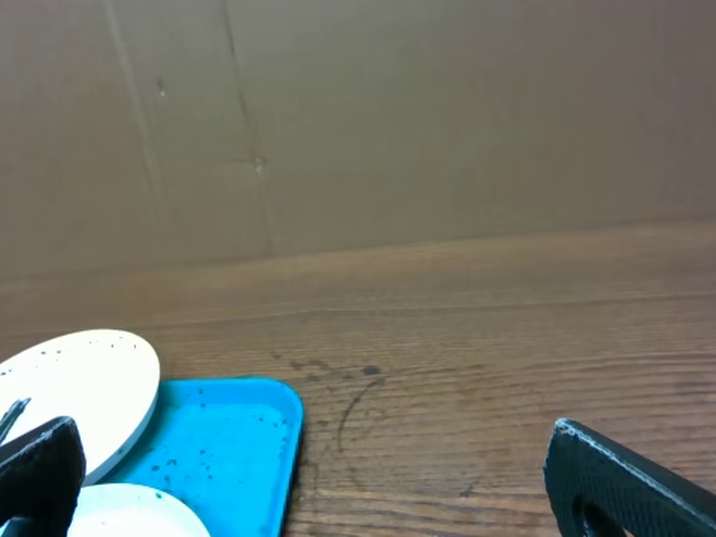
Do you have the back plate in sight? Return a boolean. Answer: true
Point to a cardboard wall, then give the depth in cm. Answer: column 316, row 120, 56.3 cm
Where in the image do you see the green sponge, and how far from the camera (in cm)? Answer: I'd need a view that shows the green sponge, and this one doesn't.
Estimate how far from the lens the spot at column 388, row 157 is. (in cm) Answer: 57.7 cm
